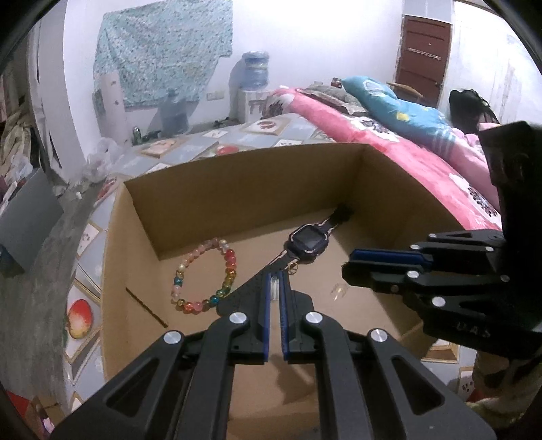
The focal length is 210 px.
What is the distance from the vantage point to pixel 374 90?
1.971 feet

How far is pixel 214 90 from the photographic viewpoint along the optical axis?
1.606 meters

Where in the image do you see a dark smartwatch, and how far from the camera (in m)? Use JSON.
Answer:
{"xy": [308, 240], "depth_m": 0.253}

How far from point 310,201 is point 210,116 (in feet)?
6.387

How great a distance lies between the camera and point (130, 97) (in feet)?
4.244

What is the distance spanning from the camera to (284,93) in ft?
2.441

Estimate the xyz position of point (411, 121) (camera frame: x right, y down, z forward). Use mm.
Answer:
(470, -359, 512)

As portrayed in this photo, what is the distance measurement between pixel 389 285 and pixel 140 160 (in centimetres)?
53.4

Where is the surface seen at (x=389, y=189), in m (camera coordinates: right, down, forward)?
(0.151, -0.049, 0.232)

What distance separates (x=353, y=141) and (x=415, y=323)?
17.55 inches

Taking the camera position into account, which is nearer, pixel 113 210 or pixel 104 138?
pixel 113 210

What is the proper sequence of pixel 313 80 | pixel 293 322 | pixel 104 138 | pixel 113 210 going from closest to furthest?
pixel 293 322 < pixel 113 210 < pixel 104 138 < pixel 313 80

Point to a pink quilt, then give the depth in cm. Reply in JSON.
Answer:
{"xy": [390, 135], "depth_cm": 51.9}

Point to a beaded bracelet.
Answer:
(203, 274)

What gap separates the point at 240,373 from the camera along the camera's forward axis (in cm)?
15.5

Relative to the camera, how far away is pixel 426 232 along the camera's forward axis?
0.190 meters

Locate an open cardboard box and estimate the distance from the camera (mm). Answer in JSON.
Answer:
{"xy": [237, 176], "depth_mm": 215}

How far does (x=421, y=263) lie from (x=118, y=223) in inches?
8.67

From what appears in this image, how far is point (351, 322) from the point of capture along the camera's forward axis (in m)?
0.194

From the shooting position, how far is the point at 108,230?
0.393ft

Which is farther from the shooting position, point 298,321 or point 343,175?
point 343,175
